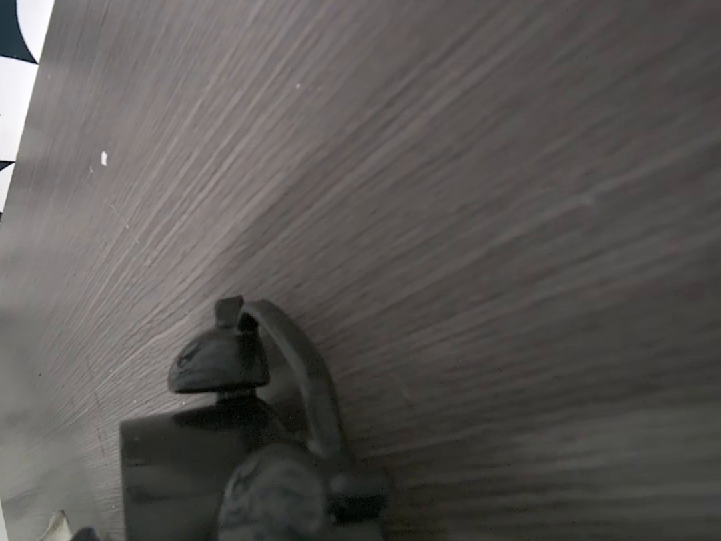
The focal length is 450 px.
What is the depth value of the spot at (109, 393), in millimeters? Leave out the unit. 240
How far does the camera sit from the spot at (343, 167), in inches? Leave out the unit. 4.7
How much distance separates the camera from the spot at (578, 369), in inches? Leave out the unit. 3.5
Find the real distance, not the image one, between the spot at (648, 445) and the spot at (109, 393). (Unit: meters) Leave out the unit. 0.253
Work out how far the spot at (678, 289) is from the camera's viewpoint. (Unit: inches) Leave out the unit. 3.2
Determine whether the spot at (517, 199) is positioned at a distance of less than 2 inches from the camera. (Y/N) N.
